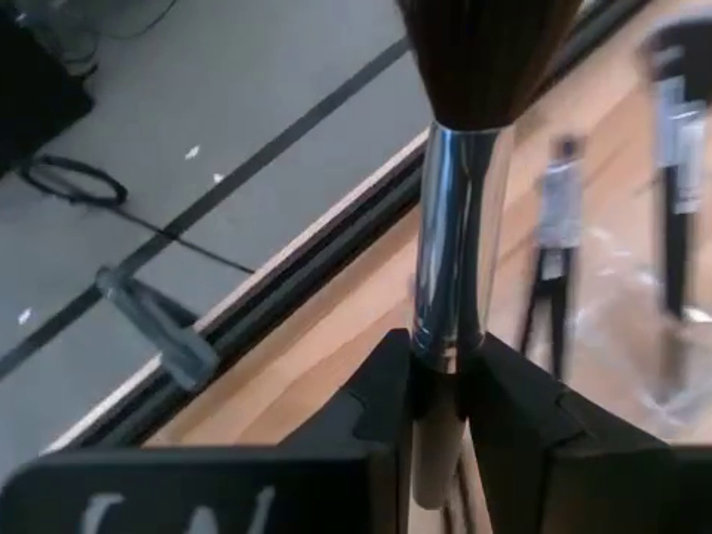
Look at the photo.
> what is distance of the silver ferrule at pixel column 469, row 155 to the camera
Roughly 0.069 metres.
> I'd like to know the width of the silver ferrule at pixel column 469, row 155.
Roughly 0.013 metres.
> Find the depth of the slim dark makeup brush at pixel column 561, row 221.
Roughly 0.164 metres.
